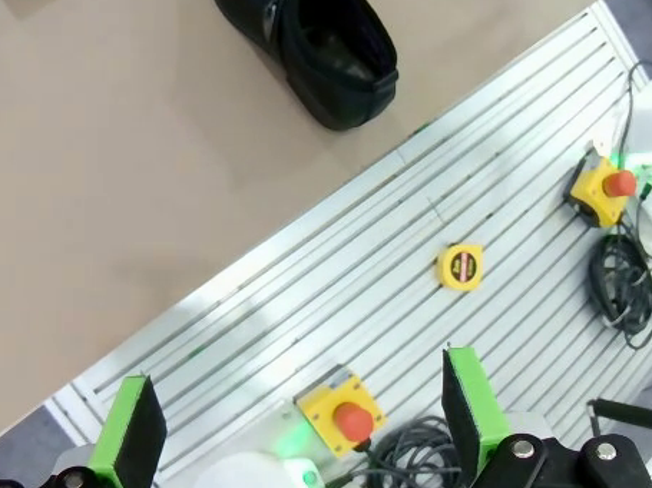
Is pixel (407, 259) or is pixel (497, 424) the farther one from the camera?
pixel (407, 259)

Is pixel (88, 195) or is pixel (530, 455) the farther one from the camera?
pixel (88, 195)

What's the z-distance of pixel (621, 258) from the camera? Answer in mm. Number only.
738

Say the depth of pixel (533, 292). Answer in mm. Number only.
711

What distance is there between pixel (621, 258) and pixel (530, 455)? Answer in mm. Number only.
770

